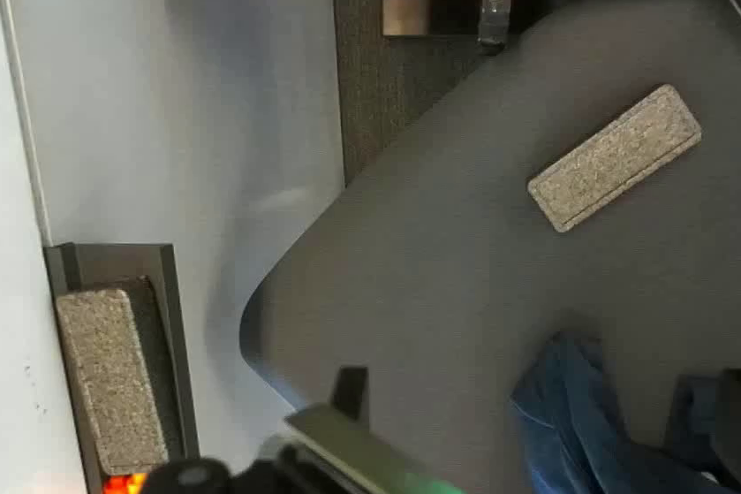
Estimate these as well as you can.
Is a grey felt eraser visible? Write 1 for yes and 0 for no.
1
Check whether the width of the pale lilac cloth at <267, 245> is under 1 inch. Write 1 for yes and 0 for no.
I can't answer that: there isn't a pale lilac cloth in the photo.
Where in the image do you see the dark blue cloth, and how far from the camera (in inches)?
<586, 437>, 21.5 inches
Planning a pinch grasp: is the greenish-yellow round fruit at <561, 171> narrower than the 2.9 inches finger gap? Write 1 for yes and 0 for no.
No greenish-yellow round fruit in view, so I can't say.
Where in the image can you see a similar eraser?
<110, 380>
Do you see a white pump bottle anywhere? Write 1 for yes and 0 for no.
0
